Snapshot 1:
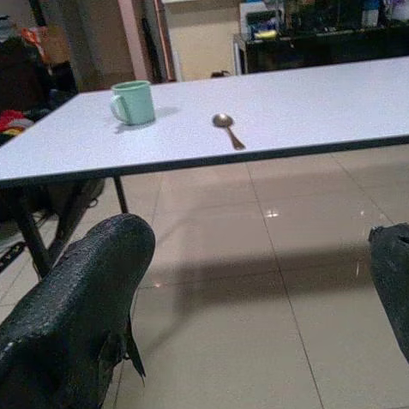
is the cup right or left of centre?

Left.

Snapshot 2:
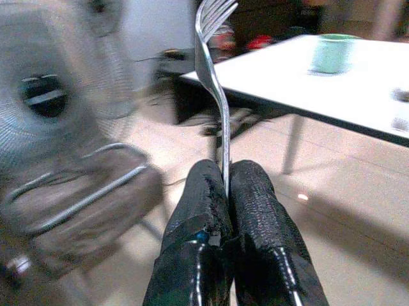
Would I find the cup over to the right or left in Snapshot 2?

Right.

